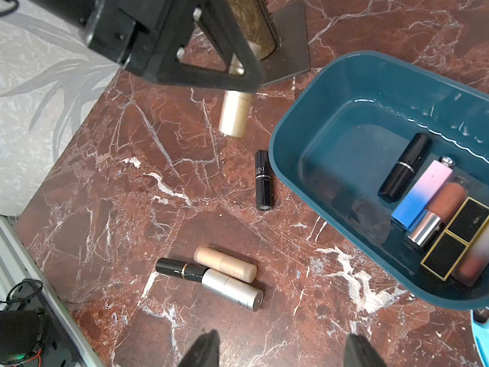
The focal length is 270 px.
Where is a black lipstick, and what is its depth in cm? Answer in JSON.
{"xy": [263, 179], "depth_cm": 35.2}
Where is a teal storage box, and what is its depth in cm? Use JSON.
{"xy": [341, 126], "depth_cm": 35.0}
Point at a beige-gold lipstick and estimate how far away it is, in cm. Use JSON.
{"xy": [234, 114], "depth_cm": 20.8}
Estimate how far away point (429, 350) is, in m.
0.246
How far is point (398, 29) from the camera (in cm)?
37.2
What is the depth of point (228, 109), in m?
0.209
